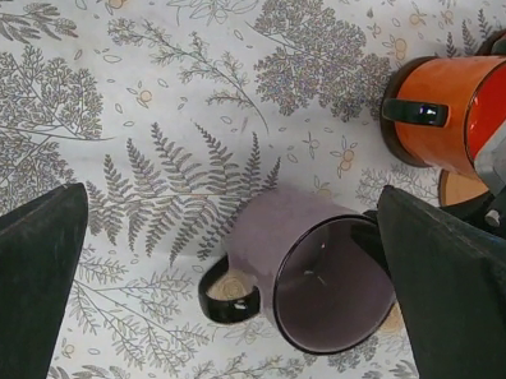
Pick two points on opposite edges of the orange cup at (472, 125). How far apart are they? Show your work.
True size ≈ 7.9 cm
Edges: (472, 58), (472, 176)
Size in pixels = 176 - 58 = 118 px
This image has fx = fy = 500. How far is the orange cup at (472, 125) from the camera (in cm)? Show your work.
Depth = focal length × true size / size in pixels = 500 × 7.9 / 118 = 33.5 cm
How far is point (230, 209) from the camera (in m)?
0.36
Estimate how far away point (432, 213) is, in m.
0.12
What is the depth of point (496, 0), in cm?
41.8
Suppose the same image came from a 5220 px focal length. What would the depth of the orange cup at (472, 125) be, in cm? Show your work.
Depth = focal length × true size / size in pixels = 5220 × 7.9 / 118 = 349.5 cm
